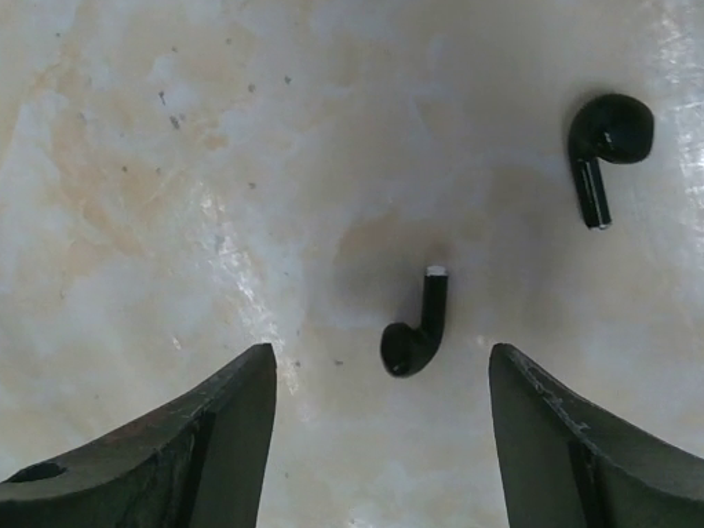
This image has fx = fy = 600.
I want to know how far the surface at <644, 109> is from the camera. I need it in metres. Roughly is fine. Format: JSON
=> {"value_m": 0.13}
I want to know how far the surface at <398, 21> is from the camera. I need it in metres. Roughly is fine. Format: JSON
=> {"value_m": 0.14}
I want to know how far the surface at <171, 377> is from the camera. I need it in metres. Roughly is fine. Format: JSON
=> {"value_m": 0.20}
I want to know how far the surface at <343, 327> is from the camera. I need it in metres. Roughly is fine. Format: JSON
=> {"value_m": 0.17}
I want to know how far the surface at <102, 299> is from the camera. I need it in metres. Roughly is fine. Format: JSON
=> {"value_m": 0.19}
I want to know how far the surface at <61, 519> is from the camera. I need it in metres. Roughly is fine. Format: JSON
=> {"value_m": 0.05}
